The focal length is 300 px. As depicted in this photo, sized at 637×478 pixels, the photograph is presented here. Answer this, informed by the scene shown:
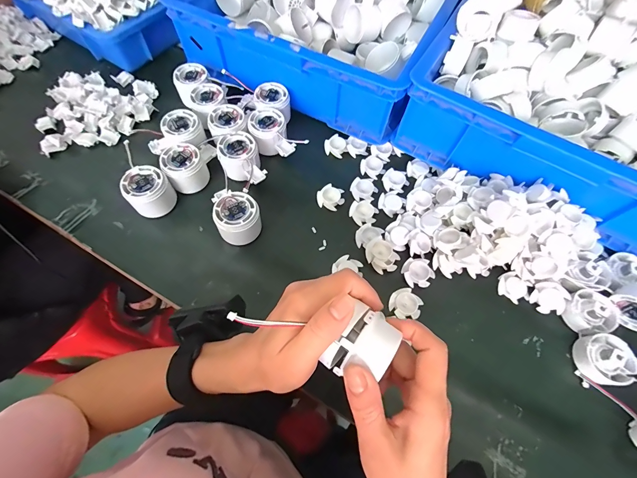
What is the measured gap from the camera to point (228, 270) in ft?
1.357

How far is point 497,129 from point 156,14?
58.1 cm

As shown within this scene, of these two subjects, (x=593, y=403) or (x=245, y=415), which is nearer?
(x=593, y=403)

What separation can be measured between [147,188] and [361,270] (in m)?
0.307

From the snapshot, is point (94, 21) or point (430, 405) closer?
point (430, 405)

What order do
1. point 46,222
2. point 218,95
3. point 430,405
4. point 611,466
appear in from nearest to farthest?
point 430,405, point 611,466, point 46,222, point 218,95

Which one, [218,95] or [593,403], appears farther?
[218,95]

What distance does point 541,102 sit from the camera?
44.4 centimetres

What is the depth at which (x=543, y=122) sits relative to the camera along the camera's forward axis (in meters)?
0.443

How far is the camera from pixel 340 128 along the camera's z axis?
0.520 m

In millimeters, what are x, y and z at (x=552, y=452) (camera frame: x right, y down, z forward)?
(283, 258, 367)

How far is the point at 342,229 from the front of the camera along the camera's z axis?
44.2cm

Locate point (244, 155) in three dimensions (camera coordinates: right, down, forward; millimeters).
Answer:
(-106, -121, 439)

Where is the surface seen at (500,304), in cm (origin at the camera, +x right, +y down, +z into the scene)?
(24.0, 8.7, 40.0)

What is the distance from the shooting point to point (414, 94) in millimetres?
413

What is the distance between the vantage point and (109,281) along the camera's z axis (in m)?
0.633

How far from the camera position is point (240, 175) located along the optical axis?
45.7cm

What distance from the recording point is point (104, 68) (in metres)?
0.565

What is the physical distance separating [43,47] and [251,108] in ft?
1.550

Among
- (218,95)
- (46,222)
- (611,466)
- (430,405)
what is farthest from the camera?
(218,95)

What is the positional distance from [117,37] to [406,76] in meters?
0.477

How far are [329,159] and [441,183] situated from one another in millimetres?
180

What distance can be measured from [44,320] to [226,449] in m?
0.429
